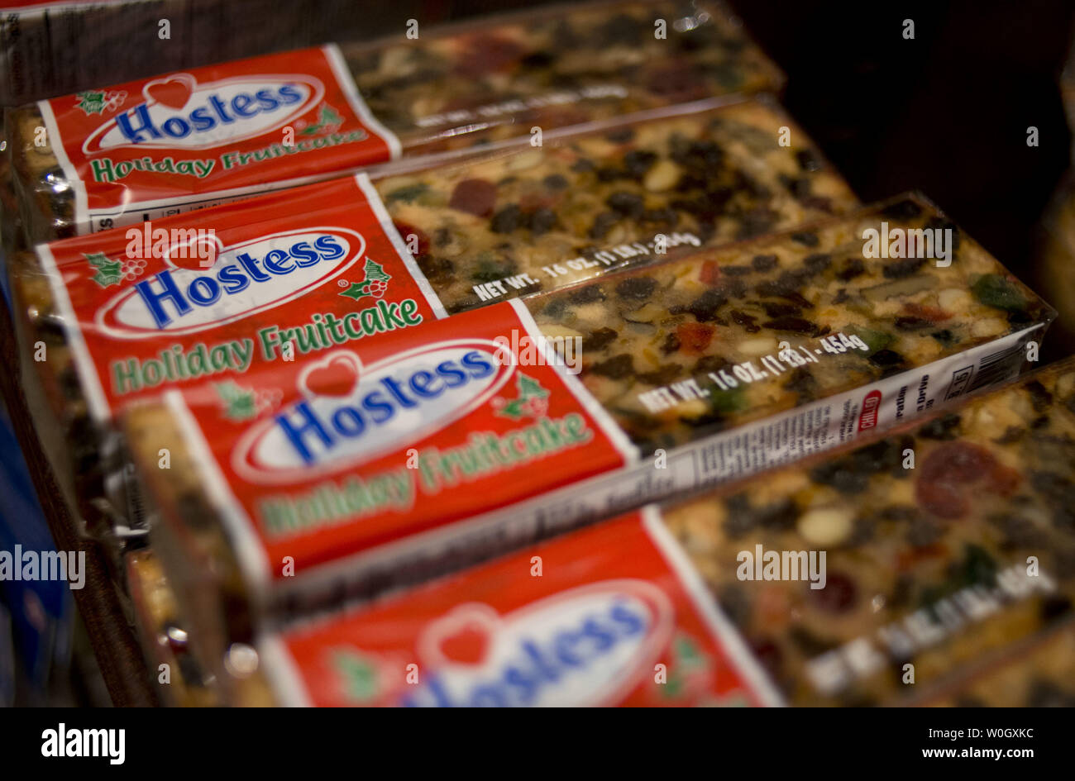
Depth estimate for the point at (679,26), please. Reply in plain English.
That's 386 millimeters.
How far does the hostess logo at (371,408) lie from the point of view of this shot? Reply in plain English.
About 271 millimeters.
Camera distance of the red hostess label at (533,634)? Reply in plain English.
It's 248 millimeters away.
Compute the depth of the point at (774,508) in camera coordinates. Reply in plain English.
Around 268 millimeters.
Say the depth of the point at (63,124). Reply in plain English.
333 millimeters, roughly.
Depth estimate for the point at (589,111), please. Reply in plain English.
Its depth is about 355 millimeters.
